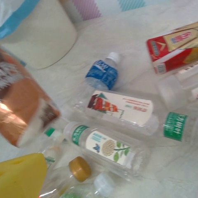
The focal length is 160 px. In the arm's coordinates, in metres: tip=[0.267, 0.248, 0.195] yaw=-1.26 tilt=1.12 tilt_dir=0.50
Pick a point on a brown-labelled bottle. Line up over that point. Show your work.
Brown-labelled bottle: at (18, 107)
Spot straight below the gripper: (172, 193)
Gap right in the image ≈ -0.102 m
Gap up in the image ≈ 0.055 m
Image right, in the arm's axes = (cos(yaw), sin(yaw)) = (cos(-1.26), sin(-1.26)) = (0.306, -0.952)
Image up, in the arm's axes = (-sin(yaw), cos(yaw)) = (0.952, 0.306)
Move = gap right × image right + gap up × image up = -0.102 × (0.306, -0.952) + 0.055 × (0.952, 0.306) = (0.021, 0.114) m
Goal = tip + move = (0.267, 0.248) + (0.021, 0.114) = (0.288, 0.362) m
Distance to move = √(0.021² + 0.114²) = 0.116 m
Lined up before moving (within 0.02 m)? 0.116 ≥ 0.02, so no
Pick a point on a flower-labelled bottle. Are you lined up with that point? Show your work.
Flower-labelled bottle: at (107, 148)
Spot straight below the gripper: (172, 193)
Gap right in the image ≈ -0.077 m
Gap up in the image ≈ 0.056 m
Image right, in the arm's axes = (cos(yaw), sin(yaw)) = (cos(-1.26), sin(-1.26)) = (0.306, -0.952)
Image up, in the arm's axes = (-sin(yaw), cos(yaw)) = (0.952, 0.306)
Move = gap right × image right + gap up × image up = -0.077 × (0.306, -0.952) + 0.056 × (0.952, 0.306) = (0.030, 0.090) m
Goal = tip + move = (0.267, 0.248) + (0.030, 0.090) = (0.297, 0.338) m
Distance to move = √(0.030² + 0.090²) = 0.095 m
Lined up (within 0.02 m)? 0.095 ≥ 0.02, so no
